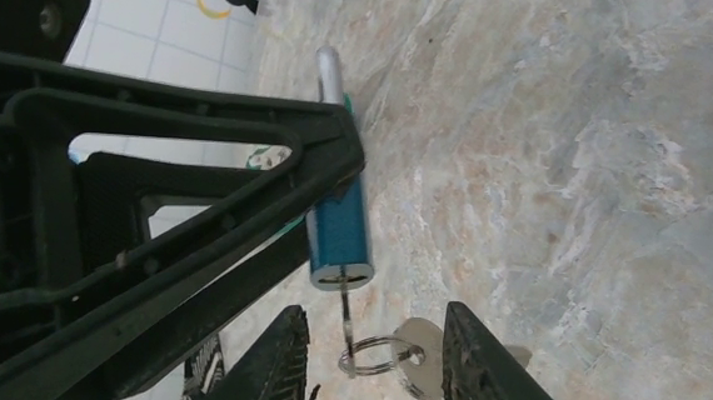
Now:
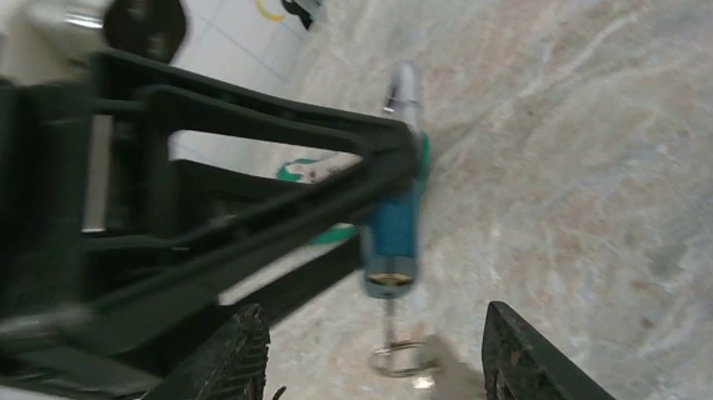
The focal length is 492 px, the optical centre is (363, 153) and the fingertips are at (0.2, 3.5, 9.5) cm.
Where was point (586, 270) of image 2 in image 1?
[495, 195]
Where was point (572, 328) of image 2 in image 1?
[490, 260]
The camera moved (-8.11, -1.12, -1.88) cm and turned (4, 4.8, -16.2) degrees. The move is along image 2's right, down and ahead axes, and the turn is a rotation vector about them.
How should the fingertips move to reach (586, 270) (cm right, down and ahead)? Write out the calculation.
Match in image 1: (495, 195)
Lens distortion: small
Without the rotation = (495, 195) rotated by (-4, -4.8, 16.2) degrees = (432, 258)
Shift in x = 432 - 586 = -154 px
Pixels from centre = 432 - 363 = 69 px
Depth = (focal length * move right - pixels from centre * move ahead) / shift = (492 * (-8.11) - 69 * (-1.88)) / (-154) = (-3990.12 - (-129.72)) / (-154) = -3860.4 / (-154) = 25.1 cm
Right of the camera ≈ 11.5 cm
Down from the camera ≈ 6.1 cm
Offset = (right, down, depth) - fingertips = (11.5, 6.1, 25.1) - (0.2, 3.5, 9.5) = (11.3, 2.6, 15.6) cm
Between the fingers? no
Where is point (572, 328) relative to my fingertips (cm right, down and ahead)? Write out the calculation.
Match in image 1: (490, 260)
Lens distortion: small
Without the rotation = (490, 260) rotated by (-4, -4.8, 16.2) degrees = (410, 320)
Shift in x = 410 - 572 = -162 px
Pixels from centre = 410 - 363 = 47 px
Depth = (focal length * move right - pixels from centre * move ahead) / shift = (492 * (-8.11) - 47 * (-1.88)) / (-162) = (-3990.12 - (-88.36)) / (-162) = -3901.76 / (-162) = 24.1 cm
Right of the camera = (x - centre x) * depth / focal length = (572 - 363) * 24.1 / 492 = 10.2 cm
Down from the camera = (y - centre y) * depth / focal length = (328 - 153) * 24.1 / 492 = 8.6 cm
Offset = (right, down, depth) - fingertips = (10.2, 8.6, 24.1) - (0.2, 3.5, 9.5) = (10.0, 5.1, 14.6) cm
Between the fingers? no
